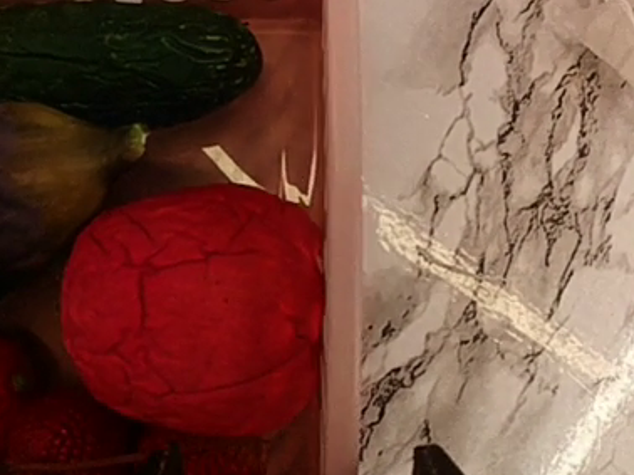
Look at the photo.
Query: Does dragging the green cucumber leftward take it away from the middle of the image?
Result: yes
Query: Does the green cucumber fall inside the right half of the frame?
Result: no
